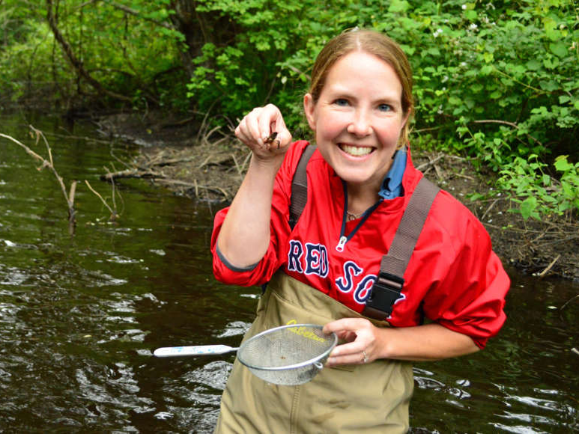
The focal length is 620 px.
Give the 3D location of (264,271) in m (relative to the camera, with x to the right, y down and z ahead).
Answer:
(-0.09, 0.19, 2.07)

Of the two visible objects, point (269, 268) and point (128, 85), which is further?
point (128, 85)

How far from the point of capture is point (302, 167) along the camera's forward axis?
7.19 ft

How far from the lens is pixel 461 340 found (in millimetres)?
2071

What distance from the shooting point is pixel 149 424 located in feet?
10.6

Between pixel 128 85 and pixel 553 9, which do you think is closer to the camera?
pixel 553 9

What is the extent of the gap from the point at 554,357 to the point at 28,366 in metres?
3.37

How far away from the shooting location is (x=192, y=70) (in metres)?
13.3

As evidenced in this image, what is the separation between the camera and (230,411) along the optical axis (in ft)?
7.19

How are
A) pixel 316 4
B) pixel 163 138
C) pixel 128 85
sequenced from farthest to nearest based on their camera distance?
pixel 128 85 > pixel 163 138 > pixel 316 4

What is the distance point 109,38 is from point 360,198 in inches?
590

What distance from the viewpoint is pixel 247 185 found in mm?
1911

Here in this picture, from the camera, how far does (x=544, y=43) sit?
631 cm

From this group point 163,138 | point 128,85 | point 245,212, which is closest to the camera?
point 245,212

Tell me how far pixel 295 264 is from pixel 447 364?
2360mm

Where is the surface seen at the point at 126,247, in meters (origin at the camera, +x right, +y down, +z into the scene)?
(-1.55, 0.29, 5.86)

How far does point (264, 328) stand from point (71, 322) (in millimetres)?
2487

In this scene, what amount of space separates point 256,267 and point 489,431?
206cm

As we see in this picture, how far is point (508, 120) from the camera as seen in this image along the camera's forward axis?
733cm

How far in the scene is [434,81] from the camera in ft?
25.7

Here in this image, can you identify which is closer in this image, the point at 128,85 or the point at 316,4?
the point at 316,4

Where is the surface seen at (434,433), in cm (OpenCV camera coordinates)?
(78, 117, 332)

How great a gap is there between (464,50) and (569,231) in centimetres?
249
